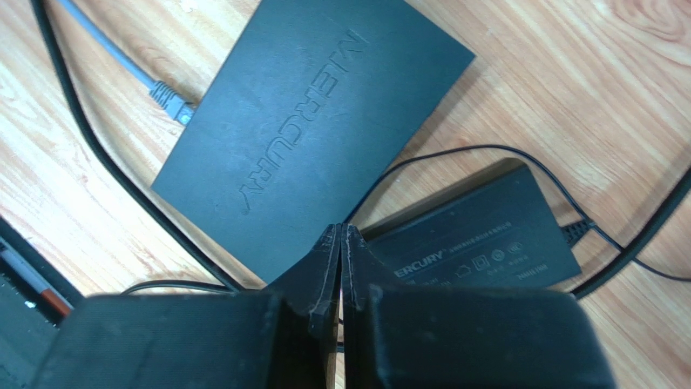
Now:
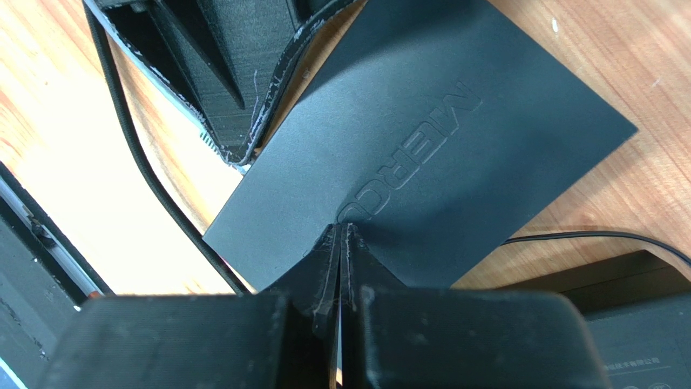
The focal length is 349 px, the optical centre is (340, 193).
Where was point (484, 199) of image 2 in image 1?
[377, 124]
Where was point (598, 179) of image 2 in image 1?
[466, 108]
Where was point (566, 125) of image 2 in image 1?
[424, 58]
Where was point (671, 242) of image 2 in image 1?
[522, 150]
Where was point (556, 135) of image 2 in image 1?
[419, 67]
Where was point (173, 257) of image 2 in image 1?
[127, 232]
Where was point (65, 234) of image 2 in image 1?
[15, 229]
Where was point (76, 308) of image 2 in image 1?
[29, 304]
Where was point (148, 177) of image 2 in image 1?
[100, 155]
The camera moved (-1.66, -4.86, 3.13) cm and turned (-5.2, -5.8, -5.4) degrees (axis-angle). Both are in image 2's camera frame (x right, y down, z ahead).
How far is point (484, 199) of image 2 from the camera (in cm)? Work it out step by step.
Match in image 1: (377, 124)
Lens distortion: small
Without the rotation = (377, 124) rotated by (5.2, 5.8, 5.4) degrees = (423, 95)
Shift in y = 95 - 199 = -104 px
Pixels from centre = 95 - 193 = -98 px
Depth = (focal length · move down - pixels from centre · move ahead) / shift = (349 · (-4.86) - (-98) · 3.13) / (-104) = (-1696.14 - (-306.74)) / (-104) = -1389.4 / (-104) = 13.4 cm
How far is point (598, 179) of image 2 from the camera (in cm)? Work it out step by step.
Match in image 1: (466, 108)
Lens distortion: small
Without the rotation = (466, 108) rotated by (5.2, 5.8, 5.4) degrees = (521, 84)
Shift in y = 84 - 179 = -95 px
Pixels from centre = 84 - 193 = -109 px
Depth = (focal length · move down - pixels from centre · move ahead) / shift = (349 · (-4.86) - (-109) · 3.13) / (-95) = (-1696.14 - (-341.17)) / (-95) = -1354.97 / (-95) = 14.3 cm
